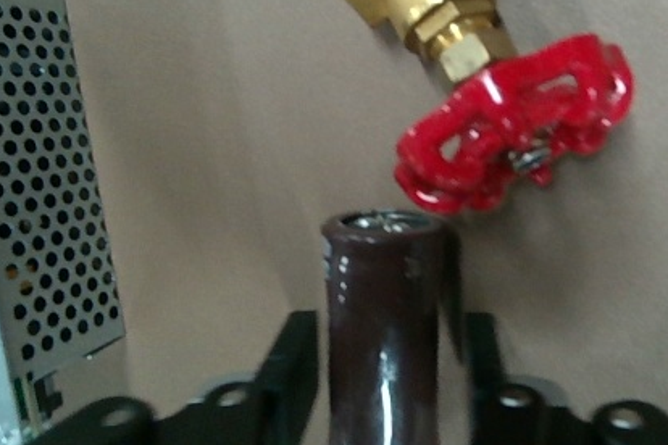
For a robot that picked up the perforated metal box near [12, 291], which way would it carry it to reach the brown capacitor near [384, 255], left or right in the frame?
right
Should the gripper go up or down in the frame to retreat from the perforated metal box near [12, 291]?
down
